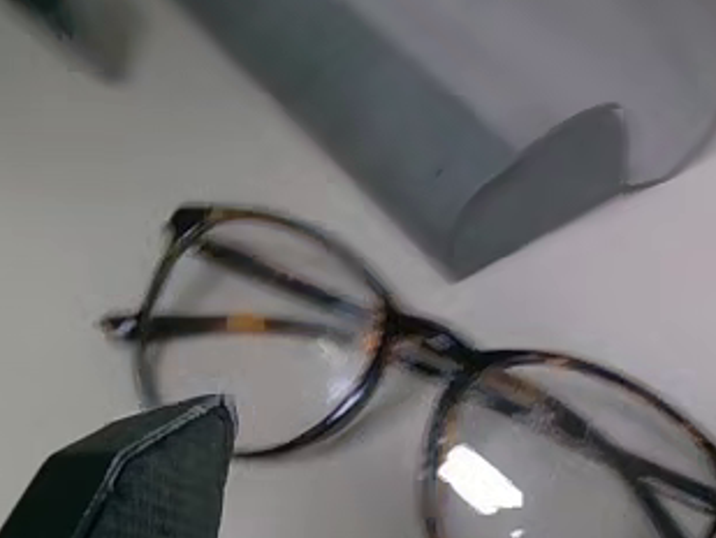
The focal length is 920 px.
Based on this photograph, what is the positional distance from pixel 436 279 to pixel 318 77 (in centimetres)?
6.5

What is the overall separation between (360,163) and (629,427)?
9.5 centimetres

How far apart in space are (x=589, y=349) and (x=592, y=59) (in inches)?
4.48

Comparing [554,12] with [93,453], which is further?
[554,12]

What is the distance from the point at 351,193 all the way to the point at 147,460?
160mm

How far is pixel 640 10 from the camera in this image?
0.931 ft

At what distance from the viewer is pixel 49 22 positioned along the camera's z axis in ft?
0.797

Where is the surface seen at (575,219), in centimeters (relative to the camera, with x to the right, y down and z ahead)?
(5.5, -1.2, 22.9)

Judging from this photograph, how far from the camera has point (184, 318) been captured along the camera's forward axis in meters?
0.202

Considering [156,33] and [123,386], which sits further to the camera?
[156,33]

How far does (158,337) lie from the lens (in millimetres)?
198

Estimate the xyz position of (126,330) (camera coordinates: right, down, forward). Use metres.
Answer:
(-0.048, 0.013, 0.199)

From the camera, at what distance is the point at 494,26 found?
0.936ft

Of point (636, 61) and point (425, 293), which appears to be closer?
point (425, 293)

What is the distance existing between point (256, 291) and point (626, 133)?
0.114 m

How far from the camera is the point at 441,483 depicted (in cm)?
17.3

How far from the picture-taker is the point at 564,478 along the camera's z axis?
0.570 feet

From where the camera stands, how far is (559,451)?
0.585 ft

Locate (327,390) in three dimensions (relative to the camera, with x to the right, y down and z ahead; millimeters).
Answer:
(-6, 25, 189)

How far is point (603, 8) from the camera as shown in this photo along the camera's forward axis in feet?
0.954

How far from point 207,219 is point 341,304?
3.9 cm

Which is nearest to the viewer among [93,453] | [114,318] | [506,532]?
[93,453]

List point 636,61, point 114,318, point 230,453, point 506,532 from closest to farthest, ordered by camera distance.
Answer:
point 230,453, point 506,532, point 114,318, point 636,61
